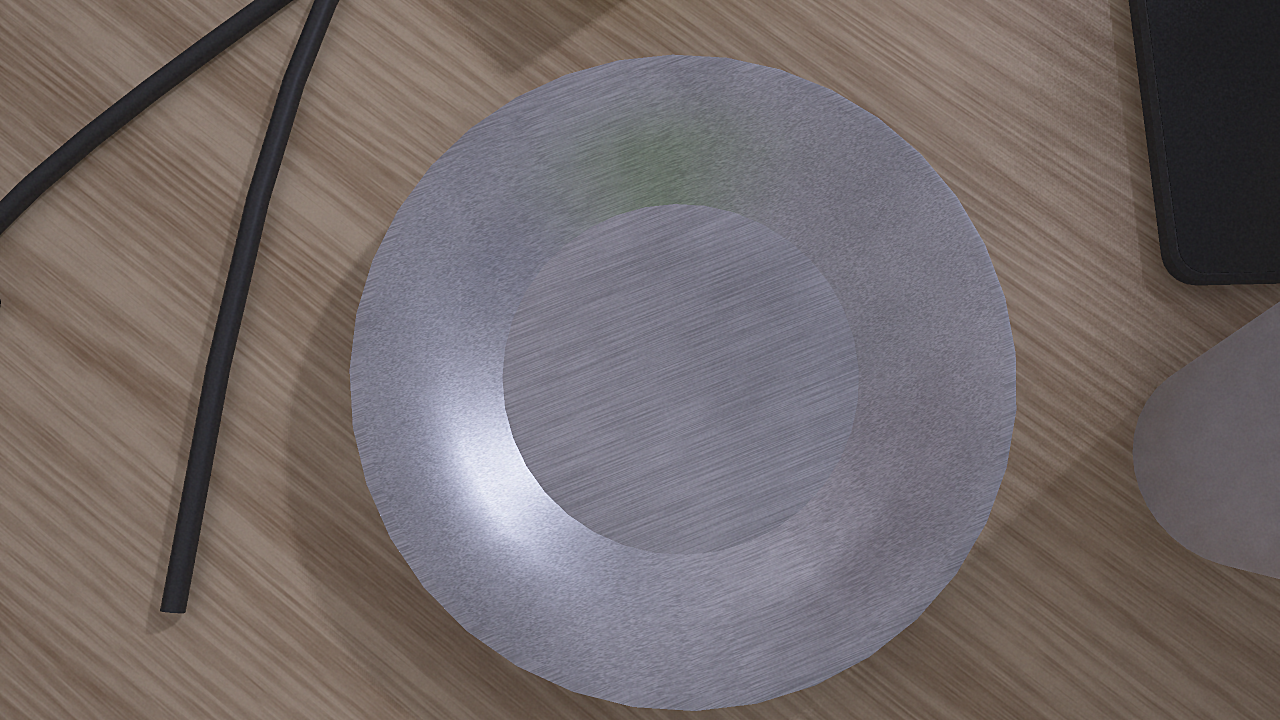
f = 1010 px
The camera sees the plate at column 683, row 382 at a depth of 30.1 cm.
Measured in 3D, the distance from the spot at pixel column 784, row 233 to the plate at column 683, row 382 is 5.6 cm.
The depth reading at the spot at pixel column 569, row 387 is 30.1 cm.
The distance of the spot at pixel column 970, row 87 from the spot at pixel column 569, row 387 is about 16.0 cm.
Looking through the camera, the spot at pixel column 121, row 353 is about 30.8 cm away.
